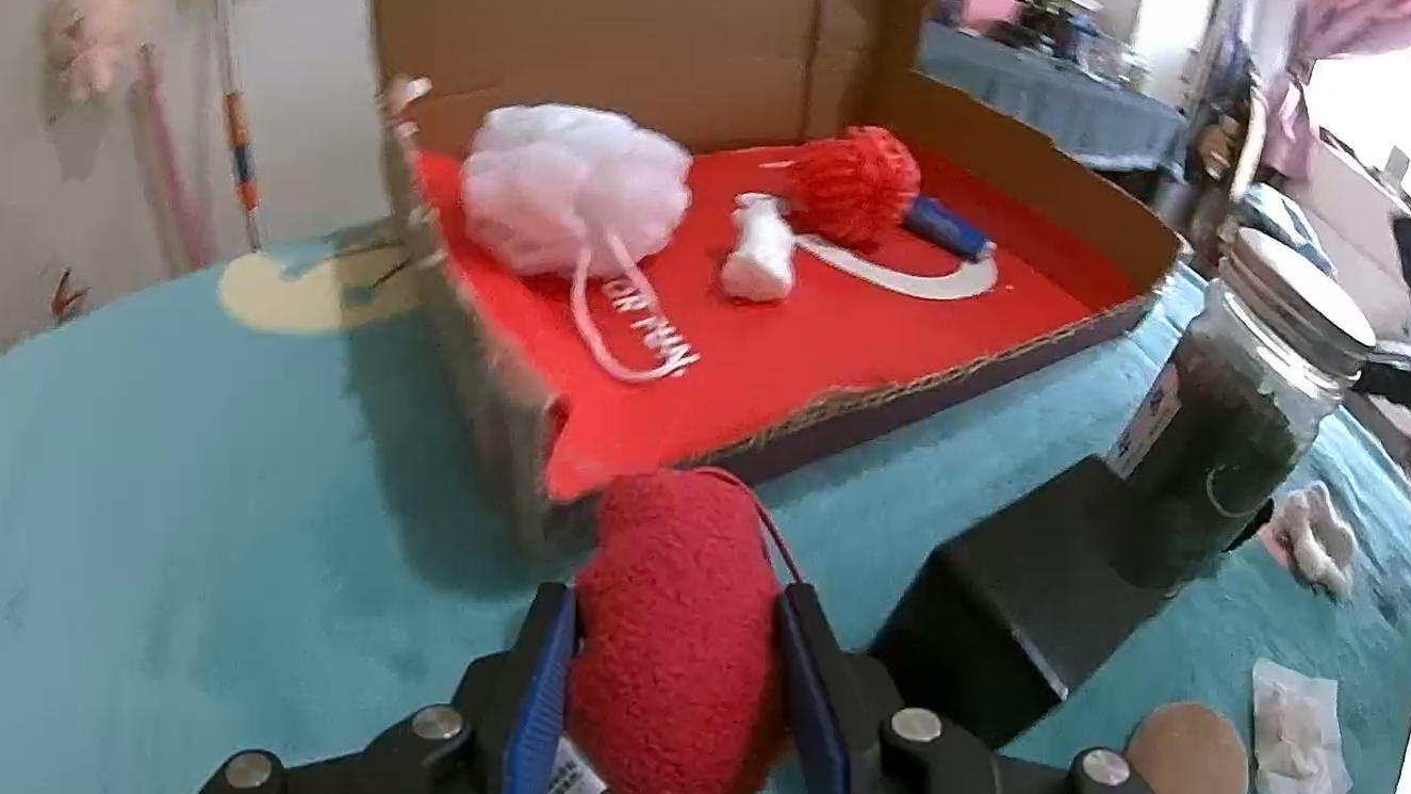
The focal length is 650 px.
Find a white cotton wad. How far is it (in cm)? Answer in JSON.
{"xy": [563, 190], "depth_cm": 22.9}
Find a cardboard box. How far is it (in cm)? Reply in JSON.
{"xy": [717, 50], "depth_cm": 35.5}
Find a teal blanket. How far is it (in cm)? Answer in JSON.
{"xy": [184, 532], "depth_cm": 17.3}
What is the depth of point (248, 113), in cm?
92.5
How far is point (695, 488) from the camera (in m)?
0.127
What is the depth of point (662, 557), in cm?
11.3
